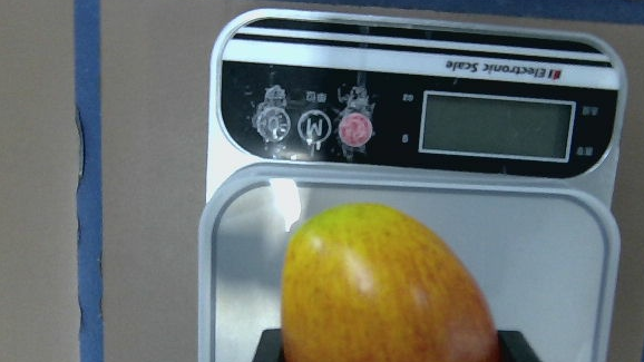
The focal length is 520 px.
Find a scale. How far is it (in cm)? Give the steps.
Location: (479, 128)
Edges: (207, 198), (611, 215)
Size in the image = √((611 − 207)² + (215 − 198)²) = 404 px
Real size ≈ 13.6 cm
Distance = focal length × real size ÷ size in the image = 520 × 13.6 ÷ 404 = 17.5 cm
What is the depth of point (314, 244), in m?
0.134
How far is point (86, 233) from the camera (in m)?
0.206
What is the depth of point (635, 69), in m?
0.203
